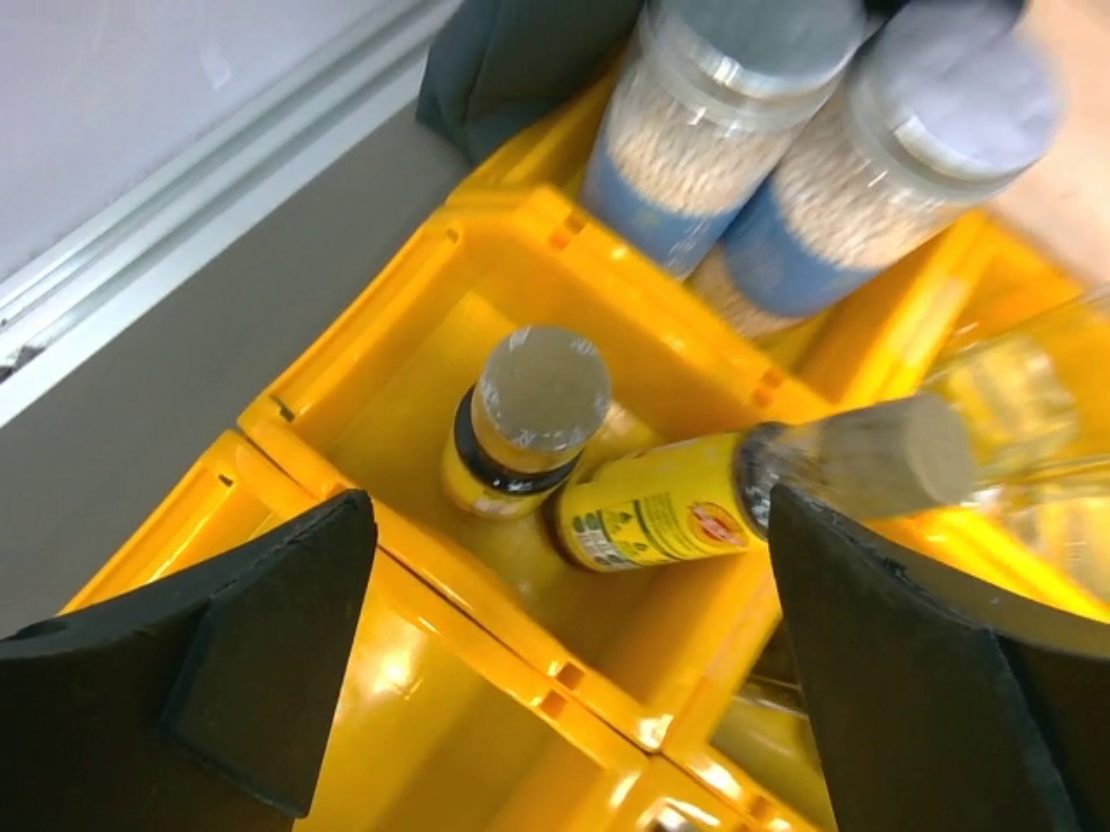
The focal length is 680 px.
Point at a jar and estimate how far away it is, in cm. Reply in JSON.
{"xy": [725, 77], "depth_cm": 17.2}
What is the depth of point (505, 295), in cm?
28.5
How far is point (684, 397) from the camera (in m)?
0.255
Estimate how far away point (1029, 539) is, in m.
0.280
